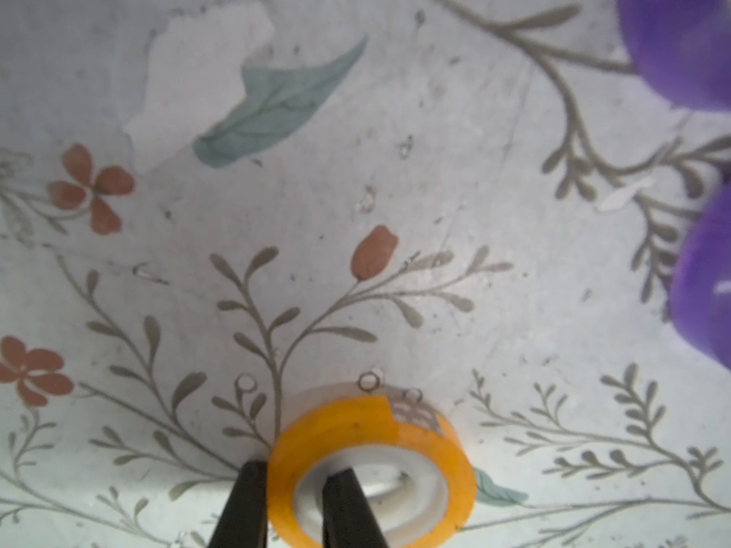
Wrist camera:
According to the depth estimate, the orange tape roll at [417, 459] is 9.1cm from the camera.
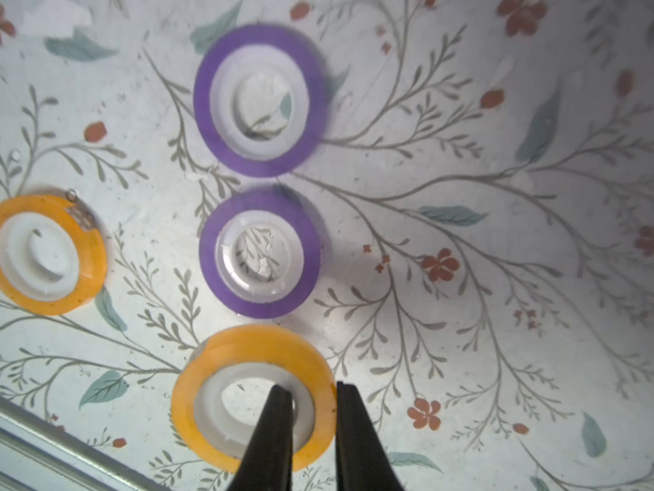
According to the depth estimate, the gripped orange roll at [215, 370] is 8.6cm from the camera.
